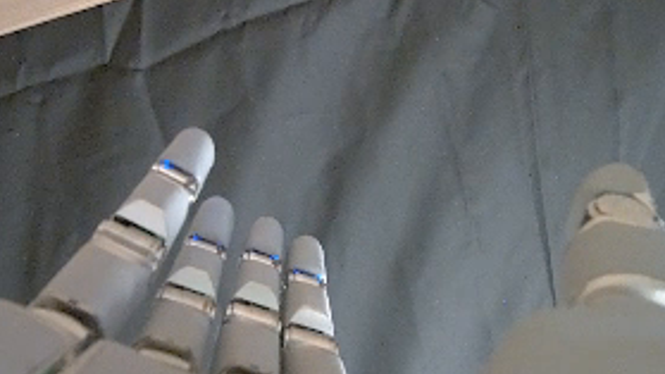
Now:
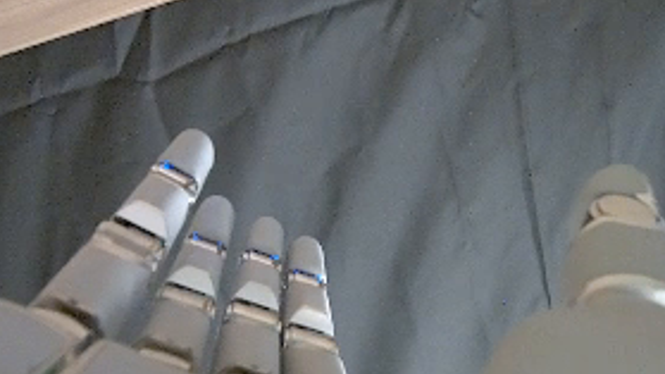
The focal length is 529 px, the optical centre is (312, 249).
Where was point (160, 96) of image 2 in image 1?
[152, 85]
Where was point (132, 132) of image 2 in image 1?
[122, 123]
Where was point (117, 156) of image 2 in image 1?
[107, 147]
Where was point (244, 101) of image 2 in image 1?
[240, 91]
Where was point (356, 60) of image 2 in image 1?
[356, 49]
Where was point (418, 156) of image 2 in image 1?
[419, 149]
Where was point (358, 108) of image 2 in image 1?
[358, 99]
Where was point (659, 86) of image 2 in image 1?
out of view
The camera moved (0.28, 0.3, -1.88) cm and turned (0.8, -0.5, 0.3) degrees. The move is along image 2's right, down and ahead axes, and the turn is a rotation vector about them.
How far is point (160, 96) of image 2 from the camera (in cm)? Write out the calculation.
Match in image 1: (152, 85)
Lens distortion: small, but non-square pixels can throw off triangulation
Estimated depth ≈ 54.0 cm
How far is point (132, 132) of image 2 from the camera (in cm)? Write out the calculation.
Match in image 1: (122, 123)
Lens distortion: small, but non-square pixels can throw off triangulation
Estimated depth ≈ 54.3 cm
